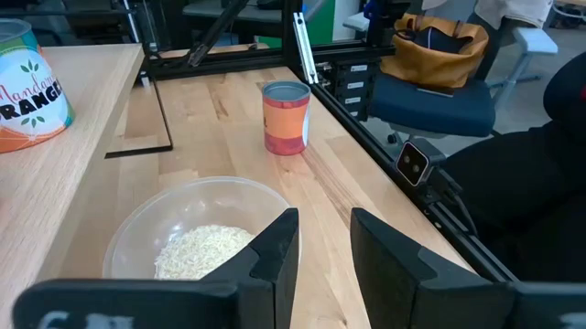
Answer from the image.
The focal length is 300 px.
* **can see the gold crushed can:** NO
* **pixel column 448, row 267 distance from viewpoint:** 6.4 cm
